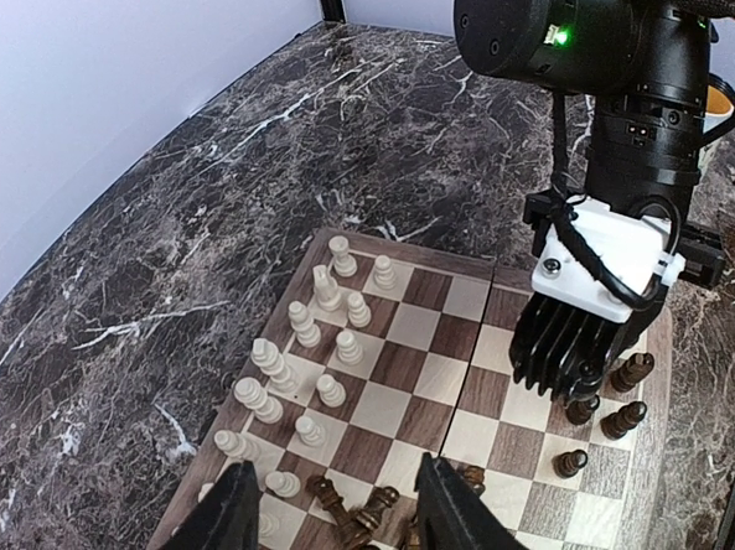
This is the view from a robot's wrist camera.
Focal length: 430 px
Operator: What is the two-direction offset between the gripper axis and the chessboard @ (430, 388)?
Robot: 6.1cm to the right, 9.1cm down
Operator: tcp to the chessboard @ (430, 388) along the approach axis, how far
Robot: 13.3cm
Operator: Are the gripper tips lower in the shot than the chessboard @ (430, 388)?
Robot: yes
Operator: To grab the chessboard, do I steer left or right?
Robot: right
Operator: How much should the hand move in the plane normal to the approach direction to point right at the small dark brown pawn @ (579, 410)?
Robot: 14.3cm to the right, 7.9cm down
